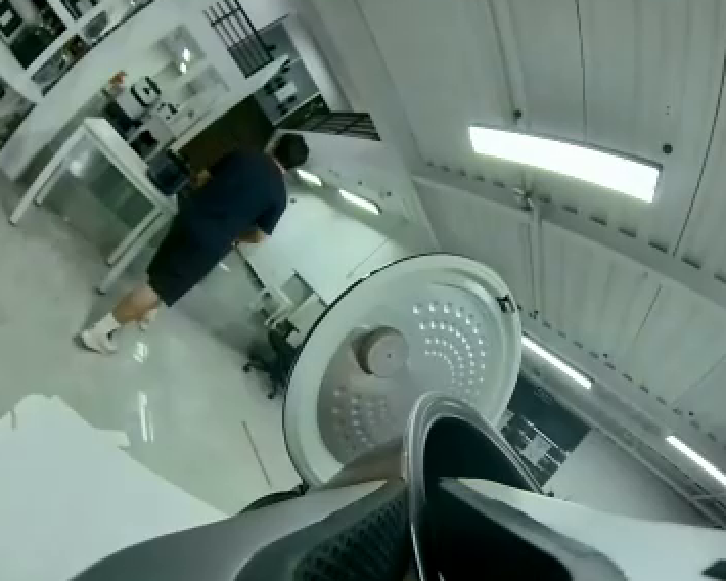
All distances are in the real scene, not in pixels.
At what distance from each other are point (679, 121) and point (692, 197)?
440 mm

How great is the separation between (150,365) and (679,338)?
3.845 metres

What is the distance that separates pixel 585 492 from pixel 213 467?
4.674m

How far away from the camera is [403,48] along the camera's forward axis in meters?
2.251

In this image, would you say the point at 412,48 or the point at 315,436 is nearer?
the point at 315,436

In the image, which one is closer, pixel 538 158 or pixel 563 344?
pixel 538 158

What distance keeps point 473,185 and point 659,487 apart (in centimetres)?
485.7

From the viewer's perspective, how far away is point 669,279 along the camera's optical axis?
135.6cm

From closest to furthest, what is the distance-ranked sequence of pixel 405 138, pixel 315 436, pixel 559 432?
pixel 315 436, pixel 405 138, pixel 559 432

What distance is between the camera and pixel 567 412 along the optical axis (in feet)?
12.461

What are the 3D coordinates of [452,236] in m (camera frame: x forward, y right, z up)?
(3.869, 1.142, 0.721)

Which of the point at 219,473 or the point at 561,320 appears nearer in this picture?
the point at 219,473

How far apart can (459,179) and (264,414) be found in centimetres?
276.3

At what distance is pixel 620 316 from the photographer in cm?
217.2

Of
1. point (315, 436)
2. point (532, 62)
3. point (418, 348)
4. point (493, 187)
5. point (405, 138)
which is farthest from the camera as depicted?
point (405, 138)

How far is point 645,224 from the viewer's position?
4.867 feet

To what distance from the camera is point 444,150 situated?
2.847 metres

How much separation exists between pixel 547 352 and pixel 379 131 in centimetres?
294.3

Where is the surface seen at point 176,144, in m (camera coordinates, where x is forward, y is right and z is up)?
(3.578, -2.352, 1.841)

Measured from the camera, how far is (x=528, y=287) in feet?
10.510

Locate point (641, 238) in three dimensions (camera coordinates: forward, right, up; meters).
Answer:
(1.575, 1.838, 0.416)

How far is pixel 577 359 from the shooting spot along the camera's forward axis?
3.039 meters

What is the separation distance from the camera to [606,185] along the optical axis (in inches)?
47.88
